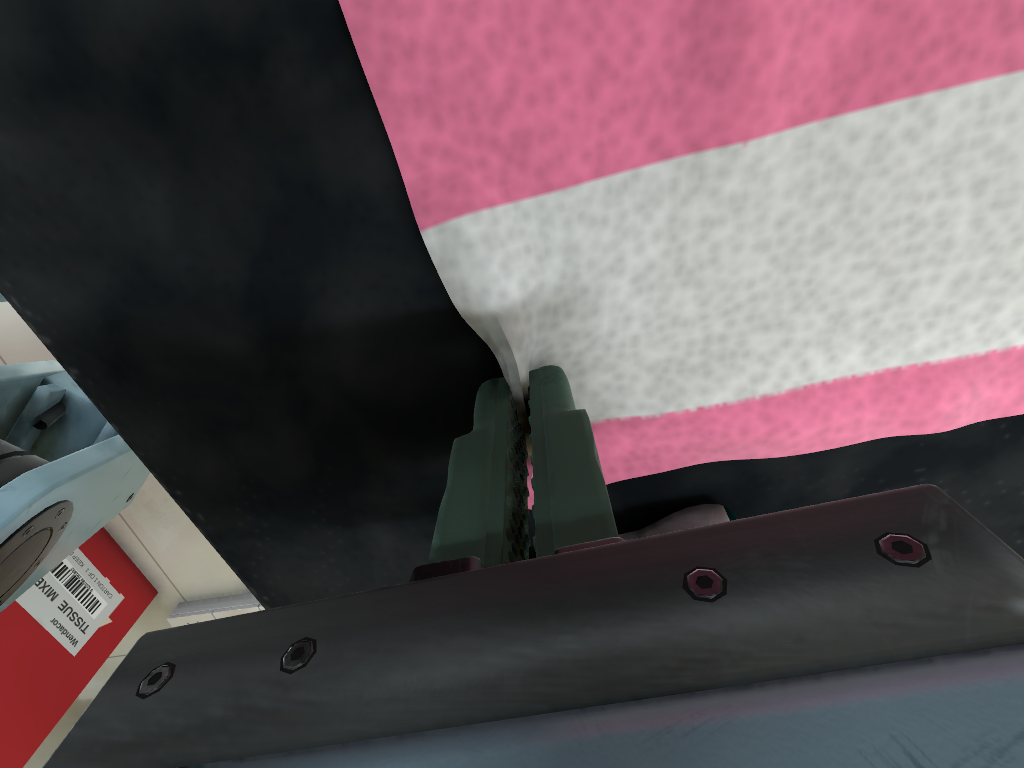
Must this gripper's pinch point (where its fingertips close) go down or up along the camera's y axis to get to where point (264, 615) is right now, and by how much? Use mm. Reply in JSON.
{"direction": "down", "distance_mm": 28}

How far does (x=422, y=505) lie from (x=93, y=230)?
0.414 feet

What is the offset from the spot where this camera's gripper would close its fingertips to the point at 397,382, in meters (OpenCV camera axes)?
(-0.041, -0.005, 0.002)

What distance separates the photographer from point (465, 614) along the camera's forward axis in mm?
60

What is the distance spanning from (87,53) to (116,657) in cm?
123.7

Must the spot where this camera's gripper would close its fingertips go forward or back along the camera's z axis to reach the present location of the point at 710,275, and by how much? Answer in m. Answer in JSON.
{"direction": "back", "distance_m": 0.019}

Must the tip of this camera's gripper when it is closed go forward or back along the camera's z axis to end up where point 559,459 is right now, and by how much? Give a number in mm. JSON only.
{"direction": "back", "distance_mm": 49}

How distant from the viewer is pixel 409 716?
5.1cm

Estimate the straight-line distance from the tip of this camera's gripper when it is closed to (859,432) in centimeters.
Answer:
10.4

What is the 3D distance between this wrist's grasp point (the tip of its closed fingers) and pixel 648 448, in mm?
43

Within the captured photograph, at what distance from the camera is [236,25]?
0.368 ft

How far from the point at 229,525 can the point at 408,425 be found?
84 millimetres

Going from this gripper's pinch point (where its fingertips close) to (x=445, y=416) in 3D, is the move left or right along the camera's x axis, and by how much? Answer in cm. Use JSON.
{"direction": "left", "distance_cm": 2.6}

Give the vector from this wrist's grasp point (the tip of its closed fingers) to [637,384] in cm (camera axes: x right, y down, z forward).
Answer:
(3.3, -0.5, -0.4)

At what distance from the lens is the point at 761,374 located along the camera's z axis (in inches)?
5.73

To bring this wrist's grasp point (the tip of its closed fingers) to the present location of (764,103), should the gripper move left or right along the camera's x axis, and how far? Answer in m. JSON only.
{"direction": "right", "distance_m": 0.053}

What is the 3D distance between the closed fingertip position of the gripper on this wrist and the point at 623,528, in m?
0.067

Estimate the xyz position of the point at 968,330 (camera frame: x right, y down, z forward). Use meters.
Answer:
(0.131, -0.015, 0.140)

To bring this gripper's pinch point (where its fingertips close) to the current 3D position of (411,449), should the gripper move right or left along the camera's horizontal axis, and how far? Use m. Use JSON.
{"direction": "left", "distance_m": 0.039}

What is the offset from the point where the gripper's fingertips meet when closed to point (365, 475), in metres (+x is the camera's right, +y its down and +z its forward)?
(-0.056, 0.027, 0.019)
